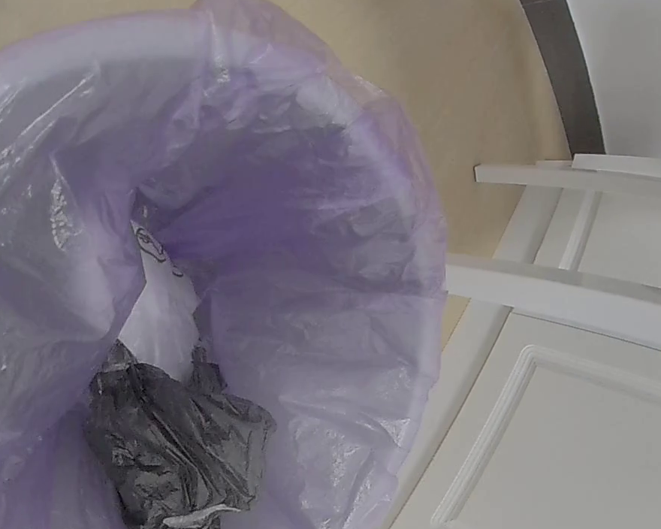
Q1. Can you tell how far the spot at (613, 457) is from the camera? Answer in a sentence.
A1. The depth is 38.4 centimeters.

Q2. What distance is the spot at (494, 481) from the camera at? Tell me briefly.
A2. Around 44.3 centimeters.

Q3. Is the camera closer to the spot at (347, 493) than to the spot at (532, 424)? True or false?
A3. True

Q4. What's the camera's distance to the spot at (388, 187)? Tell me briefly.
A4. Approximately 15.5 centimeters.

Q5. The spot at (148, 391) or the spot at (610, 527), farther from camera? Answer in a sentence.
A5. The more distant is the spot at (610, 527).

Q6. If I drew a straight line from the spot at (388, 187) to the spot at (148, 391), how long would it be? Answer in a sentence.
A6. I'd say 14.0 centimeters.

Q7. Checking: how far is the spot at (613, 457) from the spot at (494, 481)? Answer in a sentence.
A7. They're about 15.5 centimeters apart.

